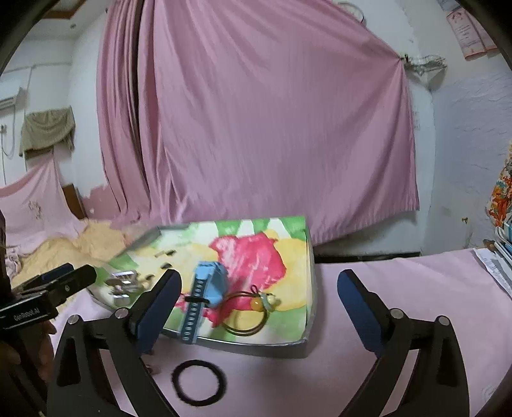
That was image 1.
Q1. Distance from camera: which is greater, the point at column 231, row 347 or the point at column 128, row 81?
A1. the point at column 128, row 81

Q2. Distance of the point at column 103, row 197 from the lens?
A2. 1558 mm

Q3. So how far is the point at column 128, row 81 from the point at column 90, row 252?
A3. 1301 mm

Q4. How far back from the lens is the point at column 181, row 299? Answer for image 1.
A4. 243 mm

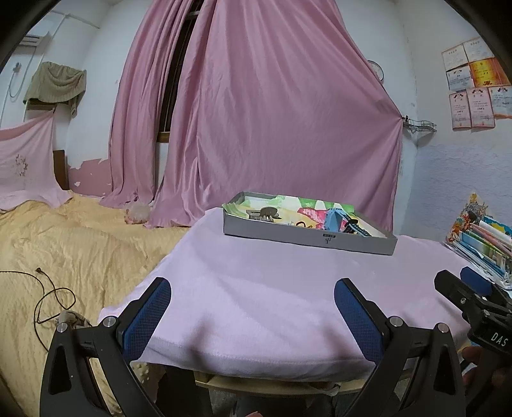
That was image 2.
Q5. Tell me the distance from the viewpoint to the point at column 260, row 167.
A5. 1127 mm

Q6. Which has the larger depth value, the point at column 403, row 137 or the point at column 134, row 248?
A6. the point at column 403, row 137

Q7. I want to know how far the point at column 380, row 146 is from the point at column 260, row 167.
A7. 841 mm

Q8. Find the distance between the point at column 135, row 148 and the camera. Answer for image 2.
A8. 1254 mm

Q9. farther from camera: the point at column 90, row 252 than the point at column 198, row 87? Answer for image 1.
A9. yes

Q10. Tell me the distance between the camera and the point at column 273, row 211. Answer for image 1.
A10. 1006 mm

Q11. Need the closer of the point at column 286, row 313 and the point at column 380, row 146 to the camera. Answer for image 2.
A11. the point at column 286, row 313

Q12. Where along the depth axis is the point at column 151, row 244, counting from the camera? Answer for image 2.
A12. 803 mm

